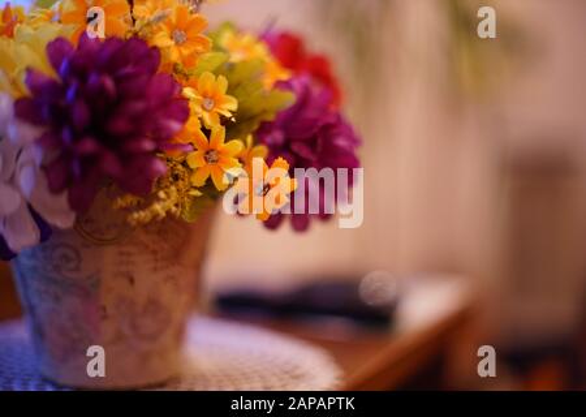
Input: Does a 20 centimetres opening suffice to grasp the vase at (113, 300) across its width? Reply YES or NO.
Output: YES
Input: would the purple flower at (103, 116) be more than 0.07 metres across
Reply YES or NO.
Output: YES
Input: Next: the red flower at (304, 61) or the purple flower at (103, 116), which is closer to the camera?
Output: purple flower
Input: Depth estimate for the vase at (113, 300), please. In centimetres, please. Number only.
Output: 61.7
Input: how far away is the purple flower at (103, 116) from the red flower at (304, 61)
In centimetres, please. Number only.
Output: 22.6
